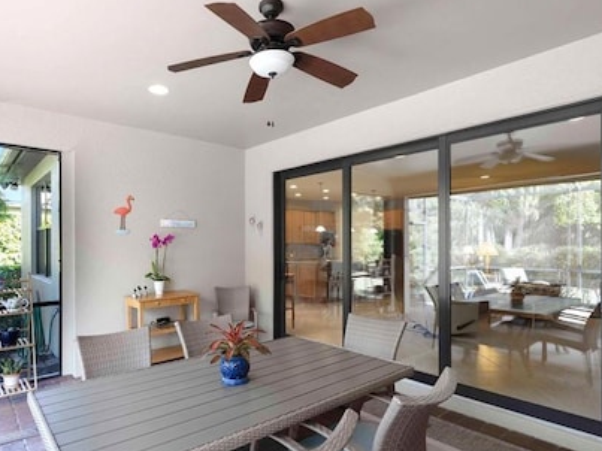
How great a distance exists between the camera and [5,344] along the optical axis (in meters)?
3.27

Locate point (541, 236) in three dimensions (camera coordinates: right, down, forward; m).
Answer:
(1.85, 0.09, 3.23)

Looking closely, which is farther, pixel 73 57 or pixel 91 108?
pixel 91 108

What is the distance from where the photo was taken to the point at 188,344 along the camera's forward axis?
8.59 feet

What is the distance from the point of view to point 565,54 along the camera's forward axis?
2.93 meters

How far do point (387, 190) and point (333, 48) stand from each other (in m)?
1.88

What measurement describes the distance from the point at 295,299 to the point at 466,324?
2.26 m

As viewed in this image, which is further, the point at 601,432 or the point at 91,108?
the point at 91,108

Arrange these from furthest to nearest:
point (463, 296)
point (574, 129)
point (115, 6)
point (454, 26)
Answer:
point (463, 296)
point (574, 129)
point (454, 26)
point (115, 6)

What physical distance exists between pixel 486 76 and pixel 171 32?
247 centimetres

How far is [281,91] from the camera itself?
3505mm

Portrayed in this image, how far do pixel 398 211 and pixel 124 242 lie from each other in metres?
3.08

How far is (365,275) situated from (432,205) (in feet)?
3.76

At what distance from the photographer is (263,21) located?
2088 millimetres

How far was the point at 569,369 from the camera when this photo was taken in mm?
3135

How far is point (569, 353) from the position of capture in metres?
3.17

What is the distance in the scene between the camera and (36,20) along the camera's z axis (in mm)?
2189

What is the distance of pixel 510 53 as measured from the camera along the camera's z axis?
299 centimetres

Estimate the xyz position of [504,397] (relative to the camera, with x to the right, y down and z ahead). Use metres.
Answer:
(1.59, 1.38, 3.23)

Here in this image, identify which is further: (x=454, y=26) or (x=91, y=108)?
(x=91, y=108)

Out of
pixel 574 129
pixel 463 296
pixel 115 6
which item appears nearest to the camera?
pixel 115 6

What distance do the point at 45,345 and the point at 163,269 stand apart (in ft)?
4.90

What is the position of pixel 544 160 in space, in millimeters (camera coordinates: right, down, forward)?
(1863, -501, 3227)
